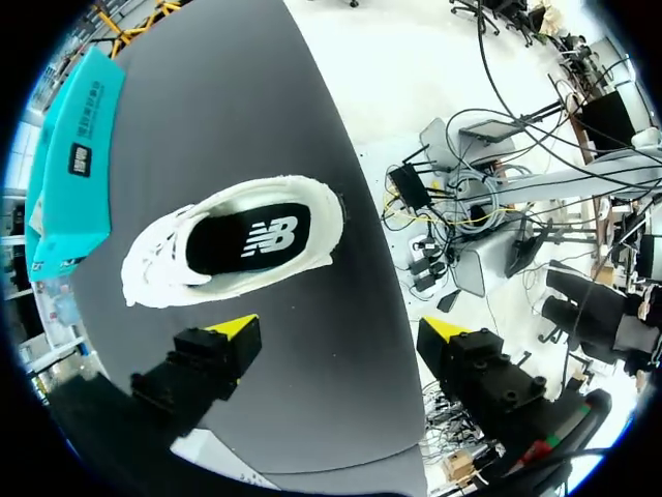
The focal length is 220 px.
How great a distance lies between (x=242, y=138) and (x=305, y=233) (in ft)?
0.51

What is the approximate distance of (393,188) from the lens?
35.75 inches

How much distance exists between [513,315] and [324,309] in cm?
164.5

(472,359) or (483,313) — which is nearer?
(472,359)

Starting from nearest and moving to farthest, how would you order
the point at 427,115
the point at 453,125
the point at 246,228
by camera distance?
the point at 246,228 < the point at 453,125 < the point at 427,115

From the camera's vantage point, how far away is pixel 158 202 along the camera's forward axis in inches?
8.75

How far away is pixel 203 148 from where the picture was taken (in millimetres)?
225

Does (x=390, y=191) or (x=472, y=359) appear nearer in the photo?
(x=472, y=359)

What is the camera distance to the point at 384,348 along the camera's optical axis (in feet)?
0.84

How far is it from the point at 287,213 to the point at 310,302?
0.11 m

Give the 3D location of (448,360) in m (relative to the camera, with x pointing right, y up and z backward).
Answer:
(0.045, -0.047, -0.070)

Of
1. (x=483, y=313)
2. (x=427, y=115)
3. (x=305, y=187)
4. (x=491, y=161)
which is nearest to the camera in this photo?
(x=305, y=187)

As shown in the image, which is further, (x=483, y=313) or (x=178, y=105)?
(x=483, y=313)

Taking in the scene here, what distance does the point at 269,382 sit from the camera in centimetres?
24.6

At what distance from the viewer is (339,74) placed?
96.0 cm

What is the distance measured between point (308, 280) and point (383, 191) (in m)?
0.76

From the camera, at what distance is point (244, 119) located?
0.749 ft

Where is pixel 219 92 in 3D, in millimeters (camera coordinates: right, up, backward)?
(-165, 214, -221)

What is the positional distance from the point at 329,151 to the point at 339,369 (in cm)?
27.3

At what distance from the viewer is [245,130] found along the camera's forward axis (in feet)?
0.75

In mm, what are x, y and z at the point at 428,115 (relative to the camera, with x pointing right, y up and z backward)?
(531, 732, -1011)

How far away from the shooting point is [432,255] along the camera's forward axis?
2.895 ft

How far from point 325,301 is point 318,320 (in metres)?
0.03
